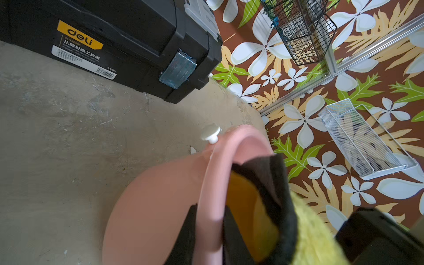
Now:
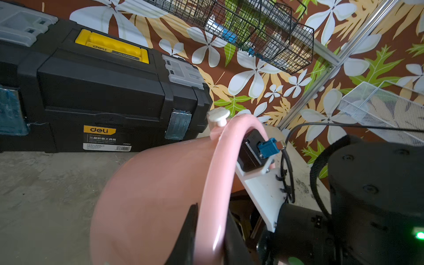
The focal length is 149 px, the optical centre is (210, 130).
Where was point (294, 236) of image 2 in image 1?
moved
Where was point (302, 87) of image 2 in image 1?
[295, 83]
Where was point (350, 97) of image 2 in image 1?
[330, 107]
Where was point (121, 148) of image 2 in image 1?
[103, 72]
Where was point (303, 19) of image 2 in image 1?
[330, 12]
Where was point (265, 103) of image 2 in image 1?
[258, 85]
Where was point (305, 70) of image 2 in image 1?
[305, 67]
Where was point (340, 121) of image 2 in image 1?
[313, 125]
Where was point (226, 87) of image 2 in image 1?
[231, 52]
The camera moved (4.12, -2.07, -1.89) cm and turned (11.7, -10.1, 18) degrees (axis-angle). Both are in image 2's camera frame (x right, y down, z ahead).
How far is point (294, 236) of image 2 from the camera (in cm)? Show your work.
Same point in image 1: it moved, so can't triangulate
Estimated depth: about 14.7 cm
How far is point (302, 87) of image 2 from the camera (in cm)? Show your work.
Same point in image 1: (295, 83)
Lens distortion: small
With the camera's turn undone = (295, 83) rotated by (-11.7, 10.1, -18) degrees = (311, 82)
Disparity in x = 311 - 302 = 9 px, too small to triangulate
Estimated depth: about 77.2 cm
